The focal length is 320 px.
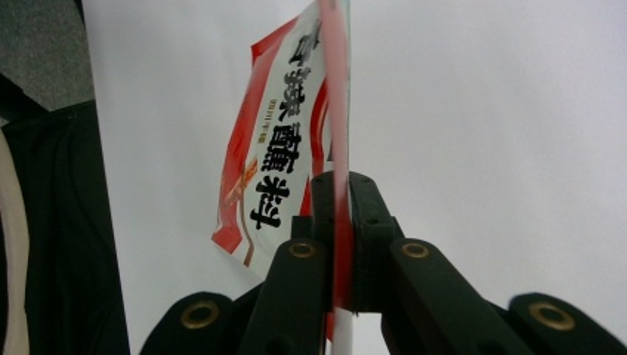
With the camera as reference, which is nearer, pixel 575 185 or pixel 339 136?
pixel 339 136

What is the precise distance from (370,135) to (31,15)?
122.3 centimetres

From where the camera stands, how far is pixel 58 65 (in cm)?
93.3

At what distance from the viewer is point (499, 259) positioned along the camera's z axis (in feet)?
0.78

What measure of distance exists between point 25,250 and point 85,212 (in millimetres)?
62

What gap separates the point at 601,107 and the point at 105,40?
1.377 ft

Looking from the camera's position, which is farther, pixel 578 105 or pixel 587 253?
pixel 578 105

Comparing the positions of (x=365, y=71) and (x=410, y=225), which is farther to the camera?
(x=365, y=71)

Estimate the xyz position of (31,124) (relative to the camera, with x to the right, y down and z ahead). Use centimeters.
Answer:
(-32.5, -6.0, 36.9)

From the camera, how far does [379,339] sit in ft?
0.75

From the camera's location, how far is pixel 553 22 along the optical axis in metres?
0.28

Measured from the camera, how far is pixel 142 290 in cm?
23.6

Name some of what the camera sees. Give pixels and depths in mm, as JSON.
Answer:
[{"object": "red-and-white sauce packet", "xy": [296, 126], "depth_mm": 140}]

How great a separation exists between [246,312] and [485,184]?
0.24m

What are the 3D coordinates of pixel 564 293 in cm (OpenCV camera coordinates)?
(18.4, 8.5, 23.3)

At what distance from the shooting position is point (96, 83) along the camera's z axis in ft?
0.88

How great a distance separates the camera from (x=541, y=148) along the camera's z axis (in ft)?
0.84

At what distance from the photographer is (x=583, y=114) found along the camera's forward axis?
0.855 feet
